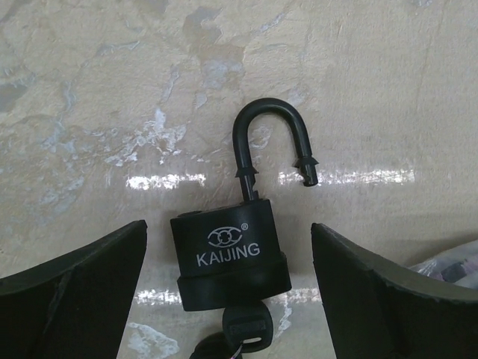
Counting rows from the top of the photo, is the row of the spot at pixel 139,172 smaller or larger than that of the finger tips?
The row number is smaller for the spot at pixel 139,172.
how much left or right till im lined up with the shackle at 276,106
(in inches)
Approximately 1.0 in to the right.
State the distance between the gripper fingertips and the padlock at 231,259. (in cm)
Looks like 1.5 cm.
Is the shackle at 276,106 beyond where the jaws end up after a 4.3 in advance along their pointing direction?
No
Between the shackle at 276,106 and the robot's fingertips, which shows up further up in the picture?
The shackle at 276,106 is further up in the picture.
